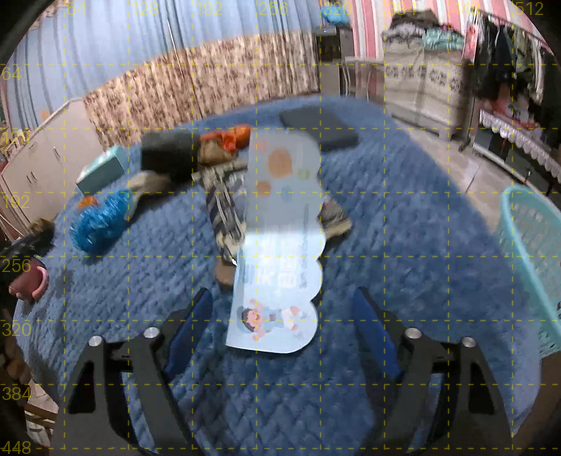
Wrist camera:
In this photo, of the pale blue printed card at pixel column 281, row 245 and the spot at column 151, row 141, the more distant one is the spot at column 151, row 141.
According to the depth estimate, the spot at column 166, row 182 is 231mm from the camera.
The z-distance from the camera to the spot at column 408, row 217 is 159mm.
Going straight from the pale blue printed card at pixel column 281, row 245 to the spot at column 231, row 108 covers 2655mm.
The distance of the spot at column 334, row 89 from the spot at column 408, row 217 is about 2820mm.
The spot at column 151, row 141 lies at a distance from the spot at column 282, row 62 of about 2783mm.
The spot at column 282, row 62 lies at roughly 2113mm from the camera.
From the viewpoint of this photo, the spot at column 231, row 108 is 2257mm away.
